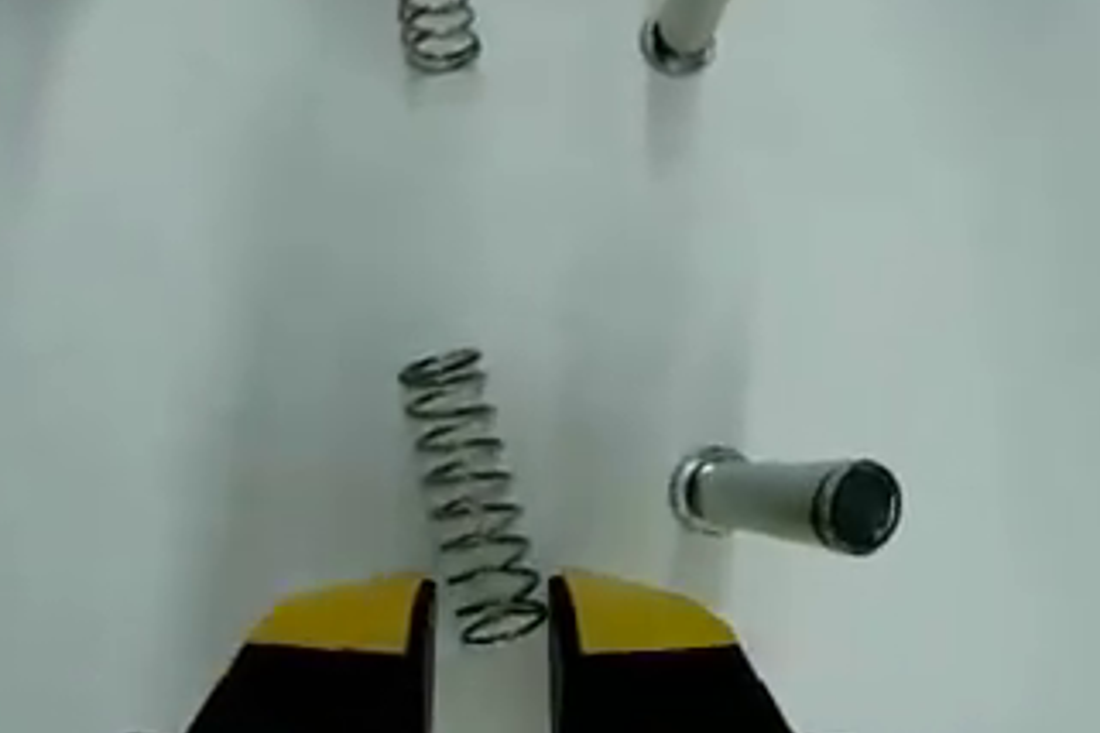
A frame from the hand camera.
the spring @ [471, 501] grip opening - 0.6 in
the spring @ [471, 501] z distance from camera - 4.9 in
